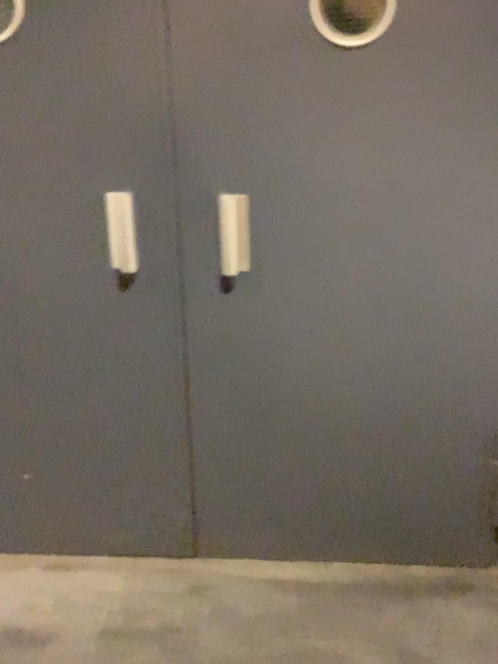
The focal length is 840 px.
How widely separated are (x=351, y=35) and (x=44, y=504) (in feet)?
5.21

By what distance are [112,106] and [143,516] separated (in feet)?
3.89

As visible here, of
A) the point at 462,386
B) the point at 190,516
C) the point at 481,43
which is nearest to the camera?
the point at 481,43

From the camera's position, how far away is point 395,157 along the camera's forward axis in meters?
2.10

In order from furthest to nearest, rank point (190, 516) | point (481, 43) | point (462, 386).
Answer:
1. point (190, 516)
2. point (462, 386)
3. point (481, 43)

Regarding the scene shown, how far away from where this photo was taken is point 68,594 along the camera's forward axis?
2.40 meters

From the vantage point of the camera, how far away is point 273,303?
2267mm

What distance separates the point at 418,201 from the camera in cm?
213

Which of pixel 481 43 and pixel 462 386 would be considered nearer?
pixel 481 43

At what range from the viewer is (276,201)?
2.17 metres

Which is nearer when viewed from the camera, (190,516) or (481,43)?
(481,43)

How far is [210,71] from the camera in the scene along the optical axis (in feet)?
6.79

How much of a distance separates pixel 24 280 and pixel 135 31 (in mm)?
717

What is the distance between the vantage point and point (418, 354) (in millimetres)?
2277

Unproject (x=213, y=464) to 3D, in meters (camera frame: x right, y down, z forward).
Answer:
(-0.10, 0.38, 2.46)

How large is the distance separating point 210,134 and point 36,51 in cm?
46

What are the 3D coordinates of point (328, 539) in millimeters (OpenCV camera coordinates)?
(236, 618, 2508)

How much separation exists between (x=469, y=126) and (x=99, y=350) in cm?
115

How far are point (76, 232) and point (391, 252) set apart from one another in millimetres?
829

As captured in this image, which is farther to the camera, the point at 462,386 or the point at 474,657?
the point at 462,386

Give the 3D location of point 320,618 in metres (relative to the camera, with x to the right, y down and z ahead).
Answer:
(0.19, 0.77, 2.26)

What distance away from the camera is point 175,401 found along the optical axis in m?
2.40

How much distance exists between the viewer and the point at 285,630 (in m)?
2.23
